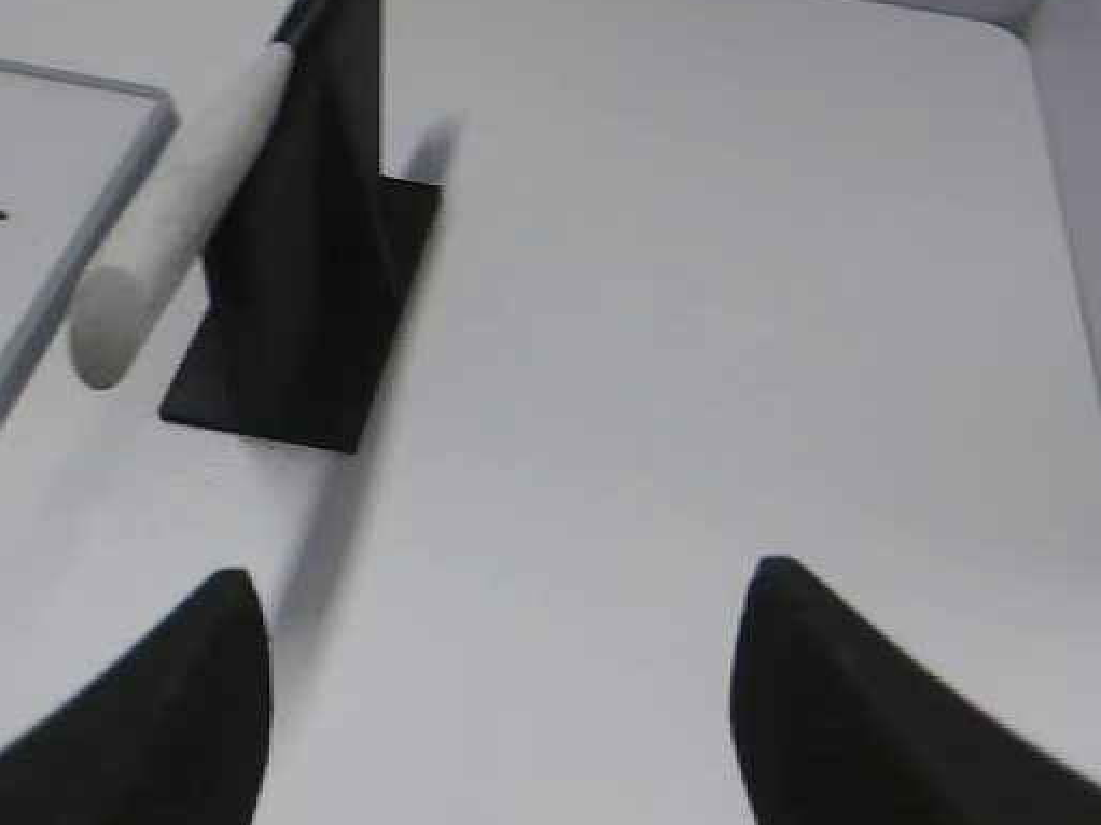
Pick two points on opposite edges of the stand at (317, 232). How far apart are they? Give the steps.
True size ≈ 17.4 cm
Edge pixels: (254, 437), (381, 29)
Apparent size = √((381 - 254)² + (437 - 29)²) = 427 px
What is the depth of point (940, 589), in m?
0.393
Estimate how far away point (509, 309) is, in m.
0.458
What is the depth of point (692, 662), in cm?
36.7
